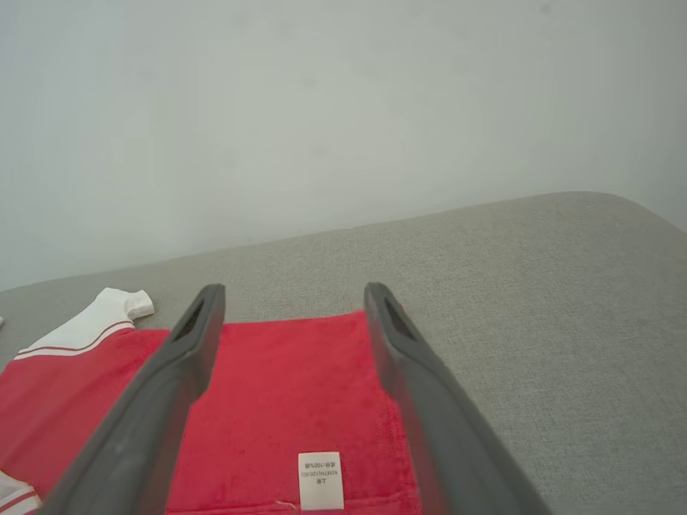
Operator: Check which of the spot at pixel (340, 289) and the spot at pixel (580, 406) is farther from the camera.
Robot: The farther one is the spot at pixel (340, 289).
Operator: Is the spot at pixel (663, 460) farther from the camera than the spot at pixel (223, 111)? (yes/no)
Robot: No
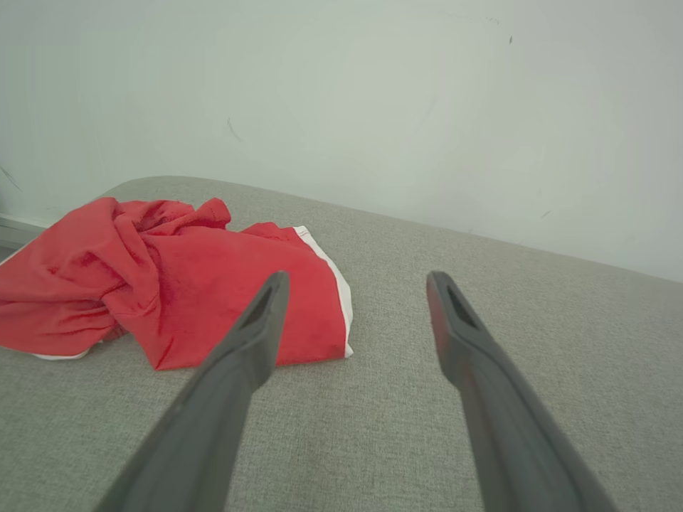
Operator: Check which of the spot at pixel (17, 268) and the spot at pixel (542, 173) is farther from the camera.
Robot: The farther one is the spot at pixel (542, 173).
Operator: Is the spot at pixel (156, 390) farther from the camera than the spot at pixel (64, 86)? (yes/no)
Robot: No
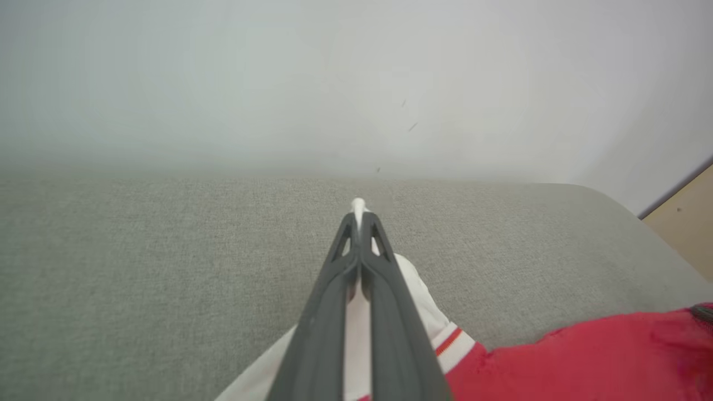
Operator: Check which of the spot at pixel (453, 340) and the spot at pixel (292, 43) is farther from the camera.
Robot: The farther one is the spot at pixel (292, 43).
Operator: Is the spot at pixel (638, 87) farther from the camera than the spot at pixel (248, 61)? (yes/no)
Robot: Yes
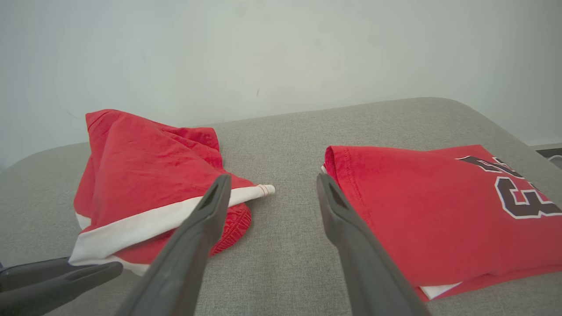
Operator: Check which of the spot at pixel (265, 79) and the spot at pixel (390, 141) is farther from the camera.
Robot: The farther one is the spot at pixel (265, 79).
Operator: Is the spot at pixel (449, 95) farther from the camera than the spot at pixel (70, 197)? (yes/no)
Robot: Yes
